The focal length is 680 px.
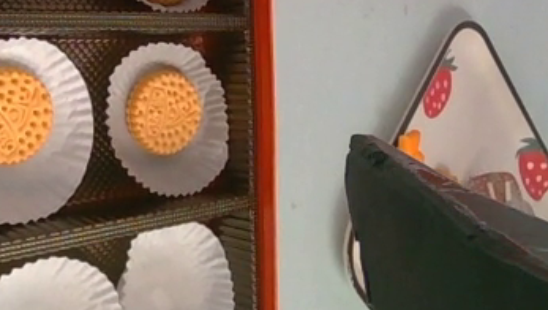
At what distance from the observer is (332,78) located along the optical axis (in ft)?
1.687

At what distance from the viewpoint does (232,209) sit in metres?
0.395

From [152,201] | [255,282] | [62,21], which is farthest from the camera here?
[255,282]

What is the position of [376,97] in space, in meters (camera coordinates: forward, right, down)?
(0.555, 0.078, -0.047)

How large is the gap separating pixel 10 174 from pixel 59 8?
0.294 ft

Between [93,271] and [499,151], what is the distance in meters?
0.456

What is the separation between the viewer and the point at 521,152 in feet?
2.368

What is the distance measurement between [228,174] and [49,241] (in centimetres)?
12.4

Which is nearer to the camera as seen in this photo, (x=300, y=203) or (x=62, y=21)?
(x=62, y=21)

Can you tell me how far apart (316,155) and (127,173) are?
6.73 inches

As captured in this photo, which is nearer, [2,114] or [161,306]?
[2,114]

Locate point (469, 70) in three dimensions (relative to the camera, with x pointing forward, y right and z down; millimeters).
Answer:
(640, 171, -77)

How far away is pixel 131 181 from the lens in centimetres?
38.2

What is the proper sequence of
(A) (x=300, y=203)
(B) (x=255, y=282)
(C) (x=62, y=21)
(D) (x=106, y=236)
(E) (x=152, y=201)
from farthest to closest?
1. (A) (x=300, y=203)
2. (B) (x=255, y=282)
3. (E) (x=152, y=201)
4. (D) (x=106, y=236)
5. (C) (x=62, y=21)

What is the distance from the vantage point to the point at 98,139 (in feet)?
1.206

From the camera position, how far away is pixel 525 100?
729mm

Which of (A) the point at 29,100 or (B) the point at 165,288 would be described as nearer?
(A) the point at 29,100

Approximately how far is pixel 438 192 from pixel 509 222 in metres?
0.013

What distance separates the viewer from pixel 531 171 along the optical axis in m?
0.737

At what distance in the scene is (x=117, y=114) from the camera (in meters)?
0.360

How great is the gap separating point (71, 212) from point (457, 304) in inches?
10.81

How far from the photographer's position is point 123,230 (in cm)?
33.9

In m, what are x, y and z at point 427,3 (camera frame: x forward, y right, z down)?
(0.595, 0.128, -0.129)
